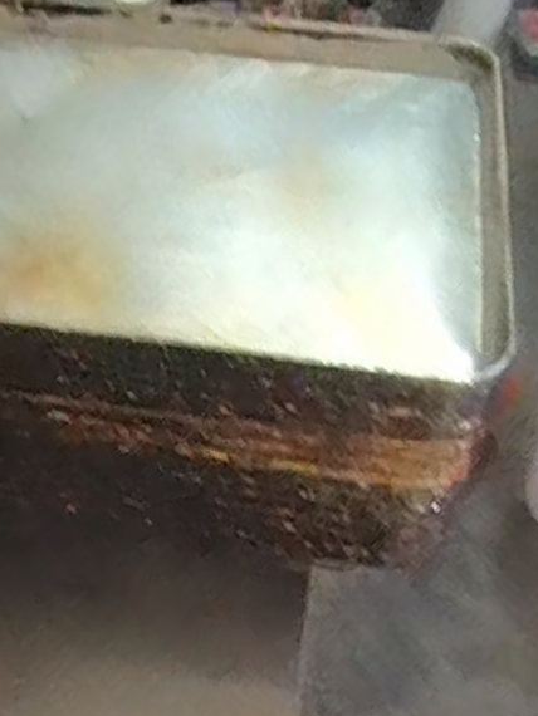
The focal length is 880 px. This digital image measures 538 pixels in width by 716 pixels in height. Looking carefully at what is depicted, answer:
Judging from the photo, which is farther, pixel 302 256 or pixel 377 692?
pixel 377 692

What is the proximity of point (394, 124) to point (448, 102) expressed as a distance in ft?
0.21

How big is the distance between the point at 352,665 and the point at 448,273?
945mm

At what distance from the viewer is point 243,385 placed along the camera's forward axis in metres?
0.50

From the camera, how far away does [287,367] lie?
484mm

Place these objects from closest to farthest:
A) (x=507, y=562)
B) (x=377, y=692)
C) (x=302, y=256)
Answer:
1. (x=302, y=256)
2. (x=377, y=692)
3. (x=507, y=562)

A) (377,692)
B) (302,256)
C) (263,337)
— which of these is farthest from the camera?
(377,692)

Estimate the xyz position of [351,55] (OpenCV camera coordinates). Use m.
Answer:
(0.069, -0.255, 0.776)

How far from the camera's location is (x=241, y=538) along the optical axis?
0.60 meters

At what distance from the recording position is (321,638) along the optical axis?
4.470 ft

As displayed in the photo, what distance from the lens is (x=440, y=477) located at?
537 millimetres

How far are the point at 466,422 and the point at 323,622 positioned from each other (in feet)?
3.13

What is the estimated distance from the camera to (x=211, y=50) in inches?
30.13

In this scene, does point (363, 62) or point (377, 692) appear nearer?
point (363, 62)

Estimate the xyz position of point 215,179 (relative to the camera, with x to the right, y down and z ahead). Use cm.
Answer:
(-3.9, -12.7, 64.5)

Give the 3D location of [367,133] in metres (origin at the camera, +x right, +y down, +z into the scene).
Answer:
(0.074, -0.167, 0.680)

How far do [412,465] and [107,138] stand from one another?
1.097 ft

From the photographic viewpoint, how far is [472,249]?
60.5 centimetres

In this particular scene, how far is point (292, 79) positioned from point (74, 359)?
1.183 feet

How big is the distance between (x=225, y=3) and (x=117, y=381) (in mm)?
1874

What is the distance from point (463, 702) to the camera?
1.41 metres

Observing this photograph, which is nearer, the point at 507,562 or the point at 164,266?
the point at 164,266

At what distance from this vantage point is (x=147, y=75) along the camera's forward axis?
0.74 meters
